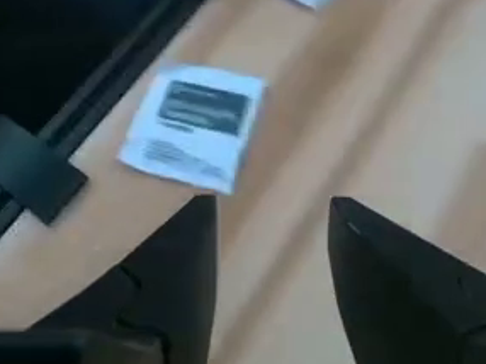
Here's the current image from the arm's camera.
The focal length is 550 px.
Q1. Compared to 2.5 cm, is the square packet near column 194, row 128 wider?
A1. yes

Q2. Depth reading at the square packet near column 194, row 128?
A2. about 24.1 cm

